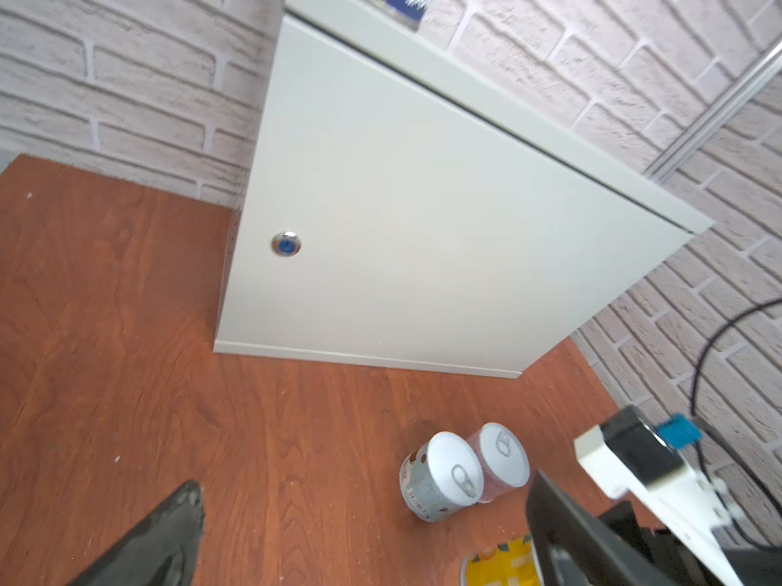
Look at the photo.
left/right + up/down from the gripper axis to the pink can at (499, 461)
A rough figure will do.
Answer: 17 centimeters right / 26 centimeters down
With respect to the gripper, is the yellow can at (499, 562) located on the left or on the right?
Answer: right
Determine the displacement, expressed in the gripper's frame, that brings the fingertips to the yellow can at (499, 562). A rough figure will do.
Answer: 10 centimeters right / 19 centimeters down / 8 centimeters forward
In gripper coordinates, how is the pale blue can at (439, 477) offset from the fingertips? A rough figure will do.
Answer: 8 centimeters right / 23 centimeters down / 18 centimeters forward
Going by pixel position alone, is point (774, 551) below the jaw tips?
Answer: yes
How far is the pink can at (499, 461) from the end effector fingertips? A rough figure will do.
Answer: 38 centimeters
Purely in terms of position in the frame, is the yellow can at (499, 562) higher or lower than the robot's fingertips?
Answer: lower
